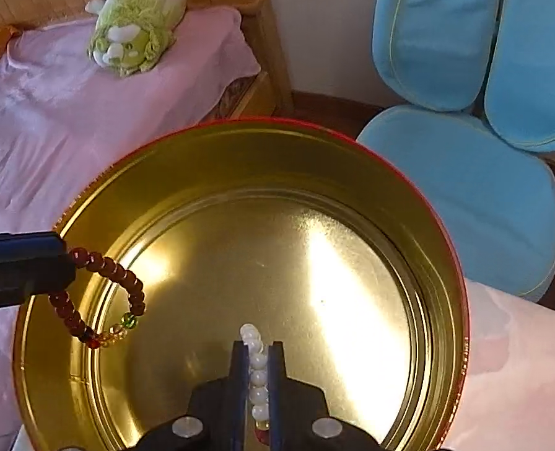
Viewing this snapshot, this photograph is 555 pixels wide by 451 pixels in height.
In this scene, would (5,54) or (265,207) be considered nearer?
(265,207)

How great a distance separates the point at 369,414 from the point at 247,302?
0.115 m

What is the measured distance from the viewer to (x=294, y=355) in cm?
24.2

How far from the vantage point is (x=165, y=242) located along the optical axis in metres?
0.301

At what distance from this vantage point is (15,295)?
0.118 metres

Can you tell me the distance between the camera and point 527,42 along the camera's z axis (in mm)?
487

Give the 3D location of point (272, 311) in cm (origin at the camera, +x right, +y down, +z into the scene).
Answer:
(-0.3, 6.0, 25.9)

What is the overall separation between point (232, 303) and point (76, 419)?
0.145 m

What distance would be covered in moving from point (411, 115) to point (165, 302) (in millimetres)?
647

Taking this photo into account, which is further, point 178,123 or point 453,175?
point 178,123

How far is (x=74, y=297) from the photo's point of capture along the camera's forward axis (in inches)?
10.07

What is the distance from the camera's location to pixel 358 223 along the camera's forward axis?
281mm

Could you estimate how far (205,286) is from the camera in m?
0.277

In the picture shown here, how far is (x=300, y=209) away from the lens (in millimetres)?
295

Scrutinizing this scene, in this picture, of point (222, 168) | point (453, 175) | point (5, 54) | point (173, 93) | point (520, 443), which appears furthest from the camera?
point (5, 54)

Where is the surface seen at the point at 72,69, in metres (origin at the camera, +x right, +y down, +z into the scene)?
(-0.592, -0.473, 0.934)

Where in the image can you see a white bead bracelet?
(258, 372)

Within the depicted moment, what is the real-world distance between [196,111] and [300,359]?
70.1cm
